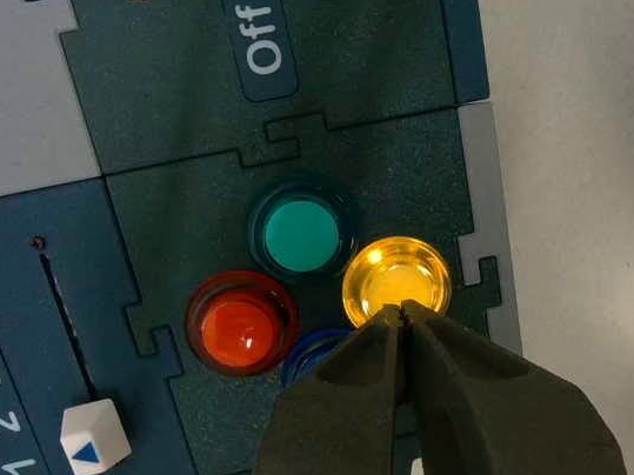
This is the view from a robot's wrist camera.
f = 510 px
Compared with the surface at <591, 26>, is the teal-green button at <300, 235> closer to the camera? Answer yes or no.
yes
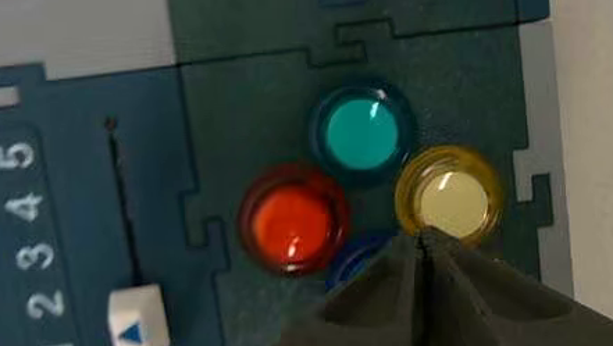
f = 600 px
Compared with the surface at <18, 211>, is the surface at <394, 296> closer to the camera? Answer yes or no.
yes
